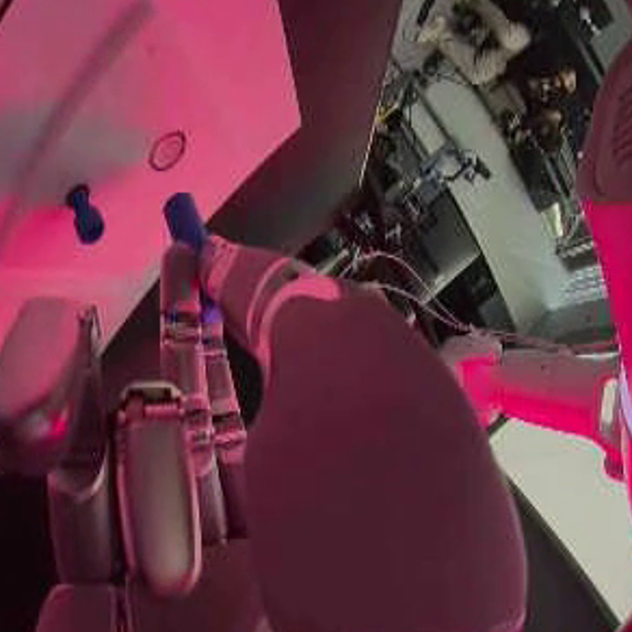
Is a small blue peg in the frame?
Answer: Yes
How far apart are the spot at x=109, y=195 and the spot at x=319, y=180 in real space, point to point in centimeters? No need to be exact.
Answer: 30 cm
